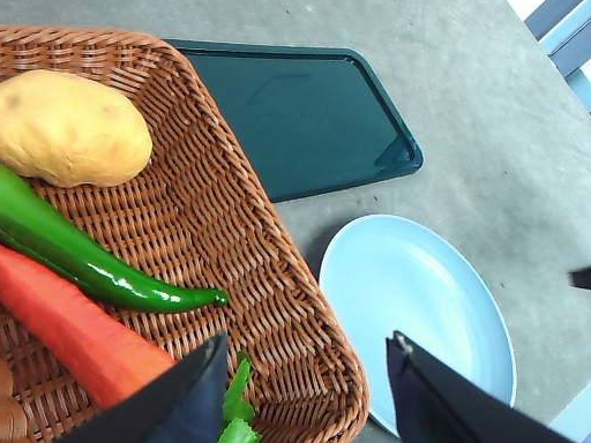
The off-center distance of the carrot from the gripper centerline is 12 centimetres to the left.
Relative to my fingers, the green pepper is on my left.
